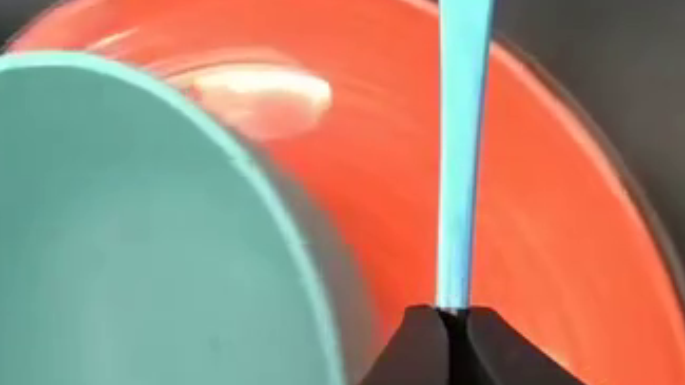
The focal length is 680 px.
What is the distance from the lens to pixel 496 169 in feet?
0.565

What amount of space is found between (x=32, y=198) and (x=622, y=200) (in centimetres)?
15.2

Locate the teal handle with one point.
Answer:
(449, 278)

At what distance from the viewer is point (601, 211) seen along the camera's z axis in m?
0.155

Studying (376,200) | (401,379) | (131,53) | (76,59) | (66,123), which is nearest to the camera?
(401,379)

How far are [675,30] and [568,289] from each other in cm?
7.4

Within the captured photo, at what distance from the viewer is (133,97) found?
0.147 meters

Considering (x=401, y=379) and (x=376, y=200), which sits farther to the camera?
(x=376, y=200)

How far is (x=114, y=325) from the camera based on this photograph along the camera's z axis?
21.1cm

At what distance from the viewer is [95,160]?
181 mm

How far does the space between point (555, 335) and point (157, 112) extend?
10.7cm

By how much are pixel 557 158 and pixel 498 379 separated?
3.76 inches

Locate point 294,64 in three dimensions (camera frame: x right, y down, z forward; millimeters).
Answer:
(-13, -36, 197)

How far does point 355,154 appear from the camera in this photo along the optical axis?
0.193 meters

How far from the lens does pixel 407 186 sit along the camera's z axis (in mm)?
186

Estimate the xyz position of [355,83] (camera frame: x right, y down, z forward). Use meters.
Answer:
(0.004, -0.030, 0.189)

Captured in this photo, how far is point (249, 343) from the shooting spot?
7.74 inches
